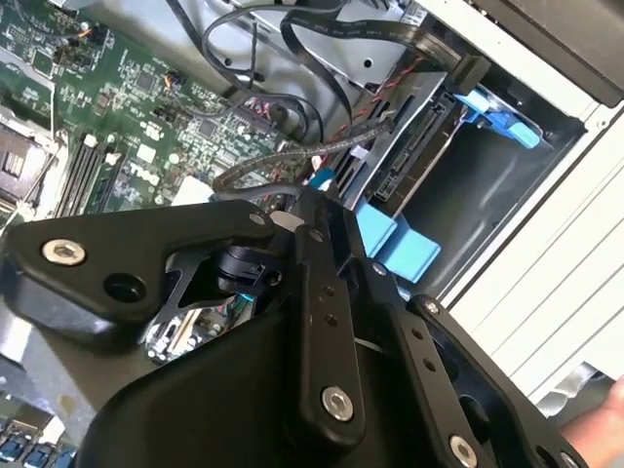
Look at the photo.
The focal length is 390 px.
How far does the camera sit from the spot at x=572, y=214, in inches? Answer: approx. 14.3 inches
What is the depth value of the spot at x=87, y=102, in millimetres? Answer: approx. 315 millimetres
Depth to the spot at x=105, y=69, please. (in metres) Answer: approx. 0.305 metres
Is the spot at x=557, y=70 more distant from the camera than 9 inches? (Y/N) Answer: N
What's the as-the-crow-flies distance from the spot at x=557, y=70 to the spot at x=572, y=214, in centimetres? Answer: approx. 25.3 centimetres
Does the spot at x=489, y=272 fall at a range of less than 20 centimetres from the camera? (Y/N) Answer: N
